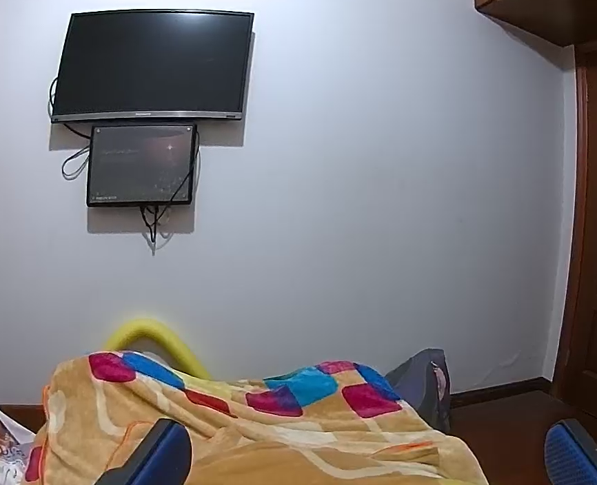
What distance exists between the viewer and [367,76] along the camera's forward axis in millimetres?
1682

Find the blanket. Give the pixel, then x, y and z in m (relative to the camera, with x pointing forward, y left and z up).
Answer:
(298, 479), at (0.490, 0.008, -0.305)

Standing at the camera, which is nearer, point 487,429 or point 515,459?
point 515,459

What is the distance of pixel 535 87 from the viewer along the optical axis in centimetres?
191.3

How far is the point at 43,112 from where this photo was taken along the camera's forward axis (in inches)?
54.29

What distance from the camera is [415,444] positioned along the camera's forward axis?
68.3cm

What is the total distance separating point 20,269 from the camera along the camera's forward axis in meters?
1.40

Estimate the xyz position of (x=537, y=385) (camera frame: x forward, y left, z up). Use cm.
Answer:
(205.1, -136.1, -80.1)

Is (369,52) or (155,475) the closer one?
(155,475)

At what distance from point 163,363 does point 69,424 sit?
0.89 metres

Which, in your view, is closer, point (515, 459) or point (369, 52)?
point (515, 459)

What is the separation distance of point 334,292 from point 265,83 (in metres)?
0.89

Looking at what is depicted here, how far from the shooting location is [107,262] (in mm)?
1490

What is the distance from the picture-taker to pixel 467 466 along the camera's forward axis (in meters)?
0.65

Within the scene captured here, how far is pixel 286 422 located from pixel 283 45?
1394 mm

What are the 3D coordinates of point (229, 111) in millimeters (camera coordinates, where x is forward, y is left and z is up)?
(1492, 262, 479)

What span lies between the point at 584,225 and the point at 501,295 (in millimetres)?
608

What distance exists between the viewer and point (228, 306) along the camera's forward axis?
63.56 inches
